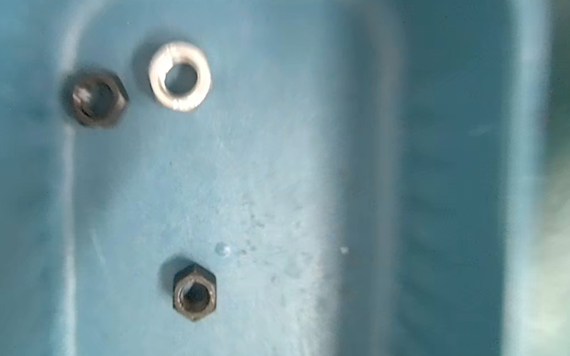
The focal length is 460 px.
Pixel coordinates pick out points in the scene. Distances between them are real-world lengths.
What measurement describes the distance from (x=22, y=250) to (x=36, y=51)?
70 millimetres

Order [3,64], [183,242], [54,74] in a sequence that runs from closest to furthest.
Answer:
[3,64], [54,74], [183,242]

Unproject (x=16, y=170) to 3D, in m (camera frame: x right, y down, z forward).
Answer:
(-0.095, -0.002, 0.148)

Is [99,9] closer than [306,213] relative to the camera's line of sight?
Yes

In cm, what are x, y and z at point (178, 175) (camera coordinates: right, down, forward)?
(-4.5, -0.1, 18.9)

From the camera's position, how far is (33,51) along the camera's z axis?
155mm

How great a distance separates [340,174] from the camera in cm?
20.1

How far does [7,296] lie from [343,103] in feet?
0.476

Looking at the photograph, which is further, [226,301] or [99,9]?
[226,301]

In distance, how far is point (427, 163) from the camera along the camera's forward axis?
0.180 meters

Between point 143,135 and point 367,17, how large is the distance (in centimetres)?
10.2

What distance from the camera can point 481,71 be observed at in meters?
0.150

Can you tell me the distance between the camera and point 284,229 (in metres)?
0.200

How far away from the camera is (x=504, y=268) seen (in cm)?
15.0

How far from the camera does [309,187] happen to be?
0.199 metres

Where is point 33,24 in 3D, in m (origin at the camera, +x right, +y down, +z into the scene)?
(-0.092, -0.053, 0.151)

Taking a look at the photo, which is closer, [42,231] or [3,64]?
[3,64]

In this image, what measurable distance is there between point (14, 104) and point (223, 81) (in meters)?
0.081

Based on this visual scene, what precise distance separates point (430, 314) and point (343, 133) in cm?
7.0

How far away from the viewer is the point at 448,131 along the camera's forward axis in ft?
0.546

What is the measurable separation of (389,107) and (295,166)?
1.69 inches

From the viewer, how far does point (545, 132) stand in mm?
216

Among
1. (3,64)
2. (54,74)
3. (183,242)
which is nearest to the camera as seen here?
(3,64)
